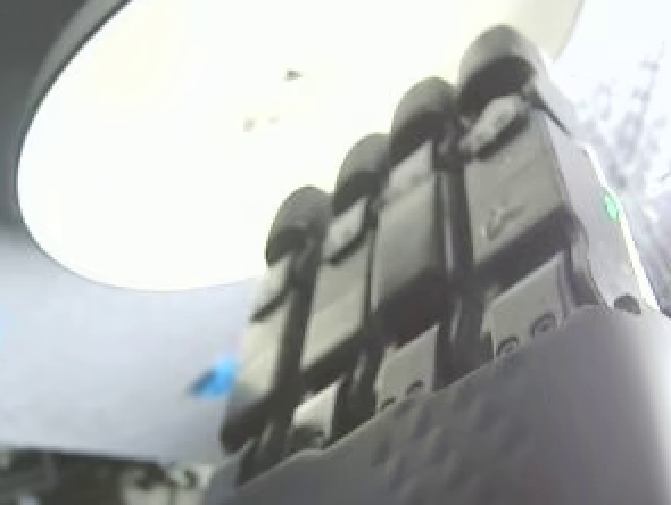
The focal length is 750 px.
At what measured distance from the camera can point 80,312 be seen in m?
0.348

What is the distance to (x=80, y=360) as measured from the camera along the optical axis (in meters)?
0.397

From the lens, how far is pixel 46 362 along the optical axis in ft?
1.248

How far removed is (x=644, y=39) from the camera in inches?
14.38

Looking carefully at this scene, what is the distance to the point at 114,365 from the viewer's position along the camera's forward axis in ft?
1.395

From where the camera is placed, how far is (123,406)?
49.6 cm

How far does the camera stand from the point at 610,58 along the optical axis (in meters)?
0.364

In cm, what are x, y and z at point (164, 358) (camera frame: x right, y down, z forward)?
(-10.5, 6.5, 45.1)

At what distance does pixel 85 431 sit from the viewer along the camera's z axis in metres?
0.504

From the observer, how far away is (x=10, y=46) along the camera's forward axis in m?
0.197
